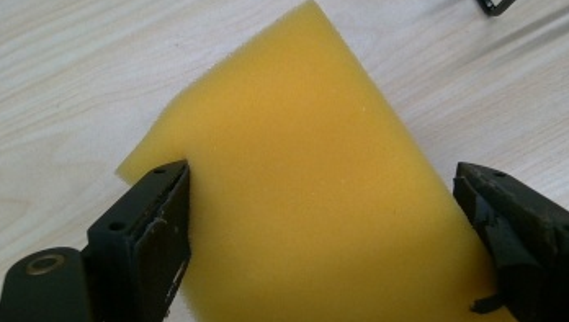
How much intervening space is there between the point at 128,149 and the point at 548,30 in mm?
203

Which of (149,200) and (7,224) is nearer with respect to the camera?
(149,200)

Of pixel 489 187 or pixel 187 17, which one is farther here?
pixel 187 17

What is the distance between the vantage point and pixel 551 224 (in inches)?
2.54

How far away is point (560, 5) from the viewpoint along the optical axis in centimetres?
16.0

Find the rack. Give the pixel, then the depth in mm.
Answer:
(494, 10), 157 mm

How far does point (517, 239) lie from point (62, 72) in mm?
198

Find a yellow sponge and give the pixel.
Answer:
[300, 190]

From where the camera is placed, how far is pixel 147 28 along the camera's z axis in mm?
175

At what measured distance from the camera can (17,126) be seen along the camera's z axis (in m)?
0.175

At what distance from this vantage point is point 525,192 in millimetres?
77

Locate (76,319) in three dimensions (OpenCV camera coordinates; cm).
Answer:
(-3.0, 2.3, 5.1)

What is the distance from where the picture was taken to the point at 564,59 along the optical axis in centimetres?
15.7

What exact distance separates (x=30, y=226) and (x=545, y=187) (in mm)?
236

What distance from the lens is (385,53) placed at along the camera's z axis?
164mm

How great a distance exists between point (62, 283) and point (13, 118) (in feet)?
0.516

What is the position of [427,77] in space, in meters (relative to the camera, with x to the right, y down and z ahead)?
(0.066, -0.038, 0.161)

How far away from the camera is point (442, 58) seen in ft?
0.530

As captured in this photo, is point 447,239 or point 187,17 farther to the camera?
point 187,17
